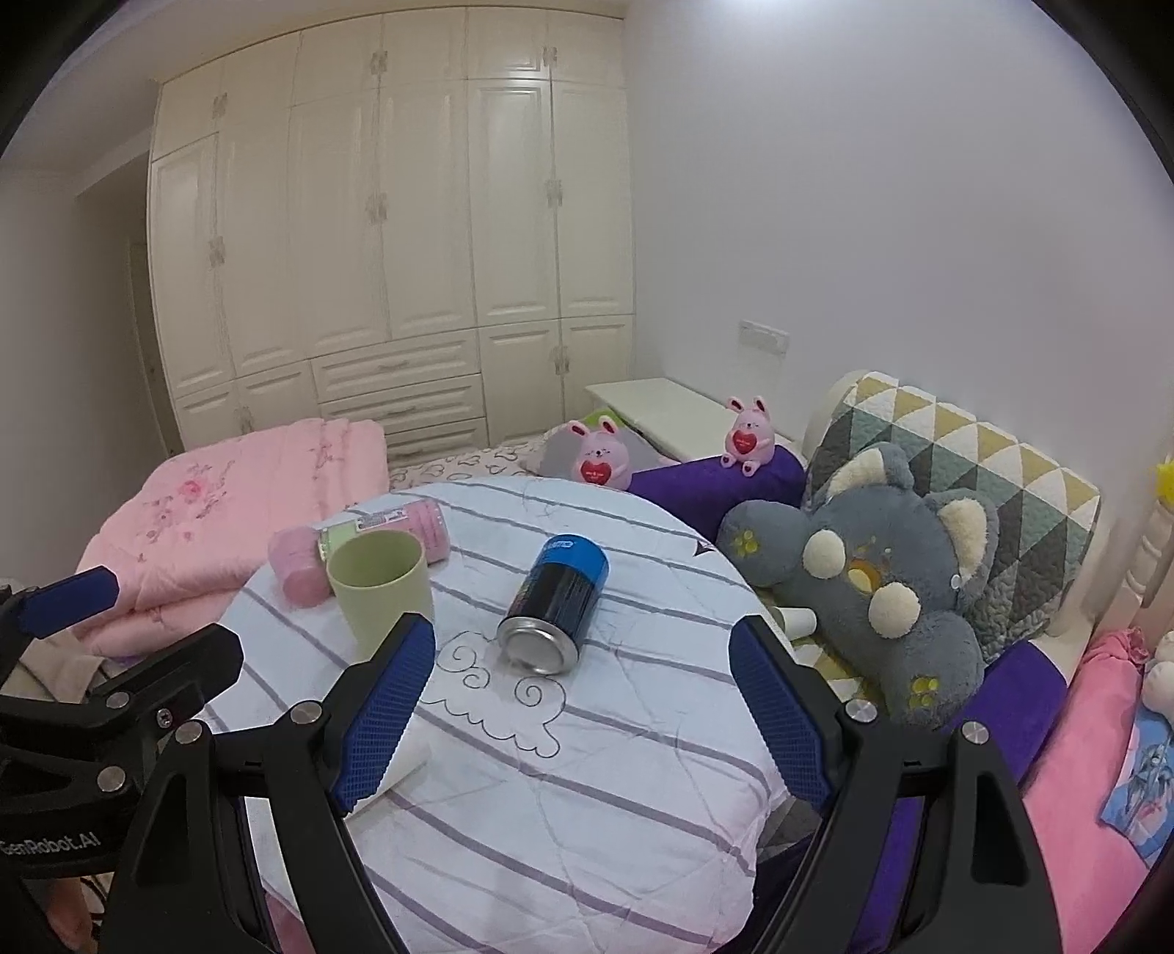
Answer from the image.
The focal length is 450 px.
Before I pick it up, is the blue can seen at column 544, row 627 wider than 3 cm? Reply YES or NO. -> YES
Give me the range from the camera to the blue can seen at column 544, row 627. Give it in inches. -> The distance from the camera to the blue can seen at column 544, row 627 is 12.2 in.
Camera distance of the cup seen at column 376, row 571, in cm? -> The distance from the camera to the cup seen at column 376, row 571 is 34.6 cm.
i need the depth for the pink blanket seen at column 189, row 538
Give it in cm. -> The pink blanket seen at column 189, row 538 sits 74.9 cm from the camera.
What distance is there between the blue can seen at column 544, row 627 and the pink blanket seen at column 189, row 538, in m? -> The real-world distance between the blue can seen at column 544, row 627 and the pink blanket seen at column 189, row 538 is approximately 0.970 m.
